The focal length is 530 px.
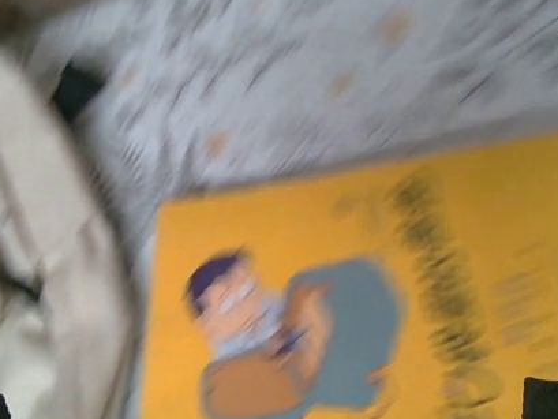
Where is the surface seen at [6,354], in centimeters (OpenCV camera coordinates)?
(-15.3, 8.1, 29.2)

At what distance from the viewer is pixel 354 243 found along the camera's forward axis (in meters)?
0.235

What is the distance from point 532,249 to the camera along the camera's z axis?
20.2 centimetres

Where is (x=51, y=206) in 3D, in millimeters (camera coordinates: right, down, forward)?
(-134, -2, 309)

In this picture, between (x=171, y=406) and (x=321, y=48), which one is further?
(x=321, y=48)

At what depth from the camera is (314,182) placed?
254 millimetres

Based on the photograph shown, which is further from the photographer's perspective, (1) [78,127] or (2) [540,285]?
(1) [78,127]

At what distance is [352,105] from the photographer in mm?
281

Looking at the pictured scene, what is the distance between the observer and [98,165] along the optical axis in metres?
0.343

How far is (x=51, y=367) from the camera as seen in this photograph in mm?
274

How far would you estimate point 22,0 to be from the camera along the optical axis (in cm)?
43.5

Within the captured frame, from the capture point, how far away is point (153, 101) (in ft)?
1.118

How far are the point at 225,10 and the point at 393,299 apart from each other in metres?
0.220

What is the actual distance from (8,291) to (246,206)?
14.8 centimetres

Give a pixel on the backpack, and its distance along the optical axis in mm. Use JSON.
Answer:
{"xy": [3, 212], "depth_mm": 313}

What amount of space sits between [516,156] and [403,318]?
80mm

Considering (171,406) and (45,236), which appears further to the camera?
(45,236)

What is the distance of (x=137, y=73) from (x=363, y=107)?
165 mm
